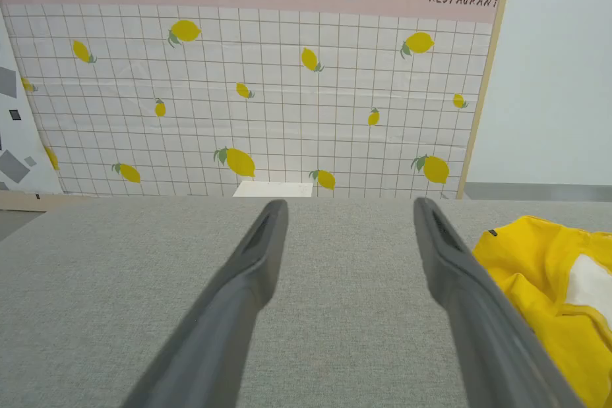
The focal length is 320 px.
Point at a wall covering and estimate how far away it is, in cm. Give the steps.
Location: (221, 73)
Endpoints: (26, 79), (481, 79)
Apparent size = 481 - 26 = 455 px
Actual size ≈ 123.6 cm
Distance from the camera = focal length * actual size / apparent size = 320 * 123.6 / 455 = 86.9 cm
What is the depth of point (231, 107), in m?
0.895
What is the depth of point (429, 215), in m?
0.097
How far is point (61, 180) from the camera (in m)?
0.987
